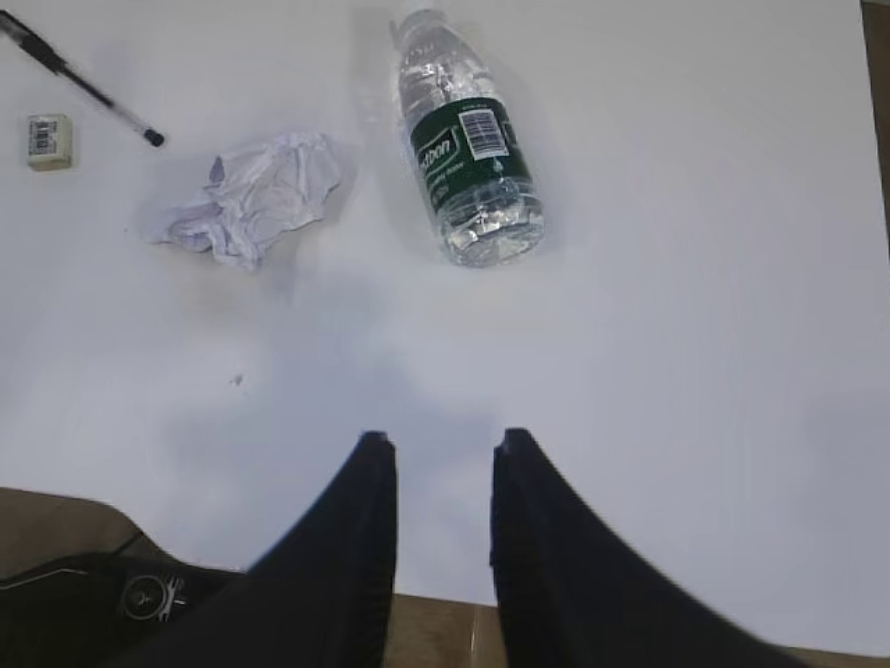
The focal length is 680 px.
Side of the eraser with respect to the end effector: left or right? Answer in JSON.
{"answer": "left"}
What is the remaining forward travel for the fingers to reach the eraser in millimetres? Answer in JSON.
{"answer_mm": 324}
